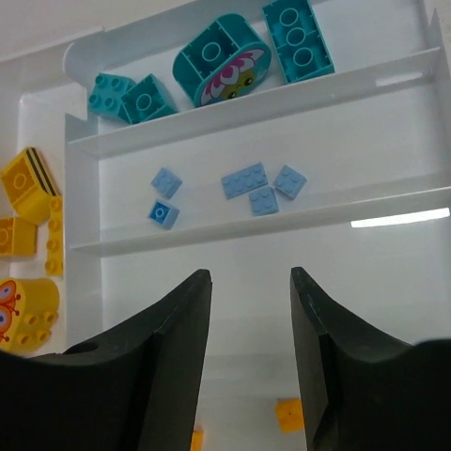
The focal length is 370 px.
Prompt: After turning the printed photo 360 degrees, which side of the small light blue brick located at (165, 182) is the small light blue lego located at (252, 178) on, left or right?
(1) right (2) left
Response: (1)

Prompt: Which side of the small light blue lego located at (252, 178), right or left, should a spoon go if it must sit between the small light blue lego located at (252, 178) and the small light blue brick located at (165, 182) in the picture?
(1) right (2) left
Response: (2)

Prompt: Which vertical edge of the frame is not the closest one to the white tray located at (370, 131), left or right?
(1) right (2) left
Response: (2)

